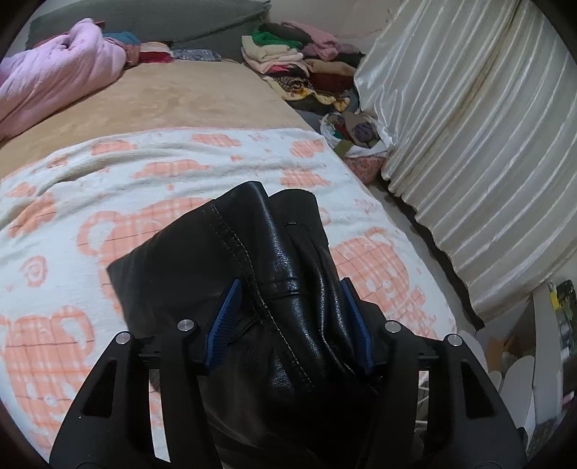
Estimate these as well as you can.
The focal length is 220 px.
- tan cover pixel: (x=188, y=97)
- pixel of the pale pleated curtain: (x=469, y=144)
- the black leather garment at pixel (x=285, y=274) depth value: 9.8 cm
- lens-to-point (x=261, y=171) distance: 51.7 cm
